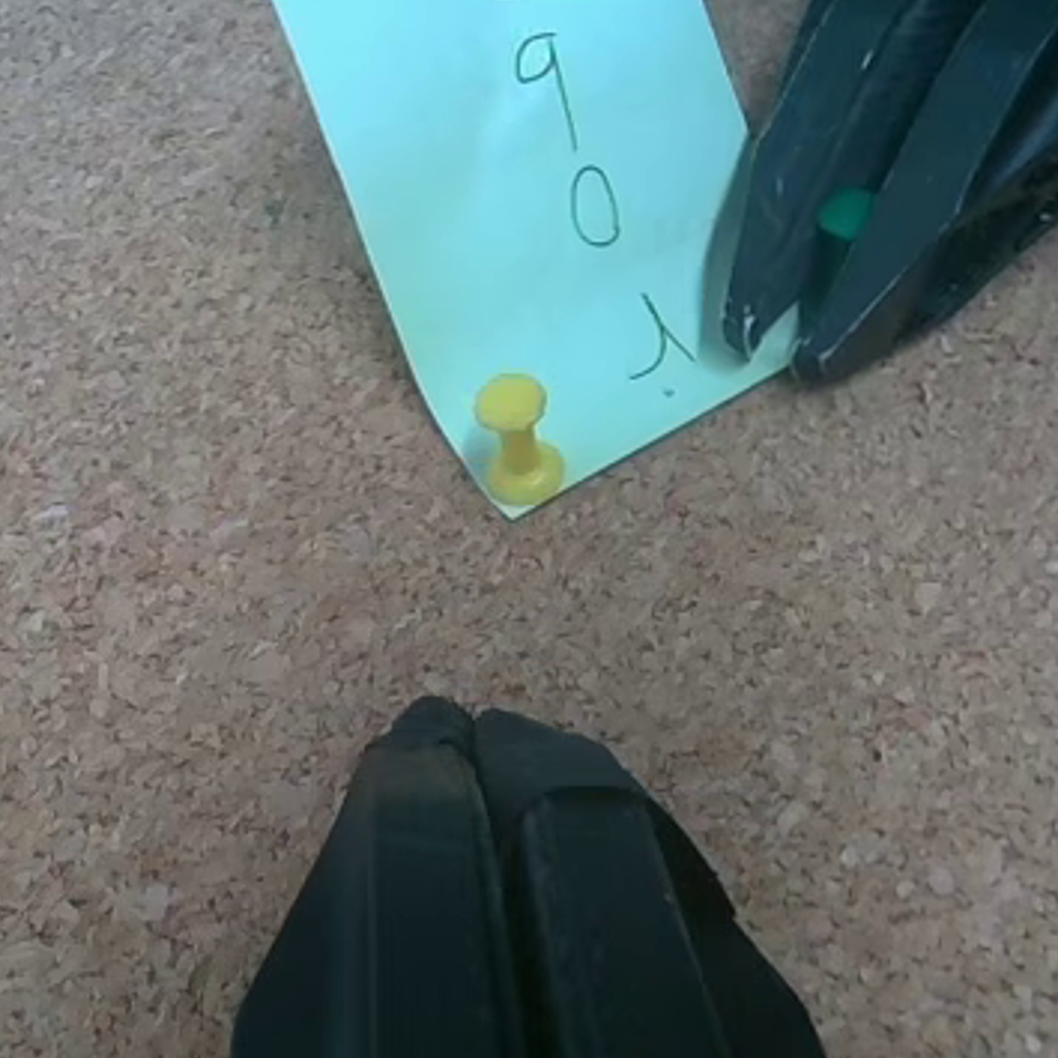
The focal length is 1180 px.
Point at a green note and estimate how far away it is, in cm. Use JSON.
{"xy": [524, 94], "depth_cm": 12.3}
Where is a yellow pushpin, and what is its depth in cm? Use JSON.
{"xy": [524, 476], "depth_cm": 12.1}
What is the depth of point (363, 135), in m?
0.120
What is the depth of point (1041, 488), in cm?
11.7
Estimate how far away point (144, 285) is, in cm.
14.2
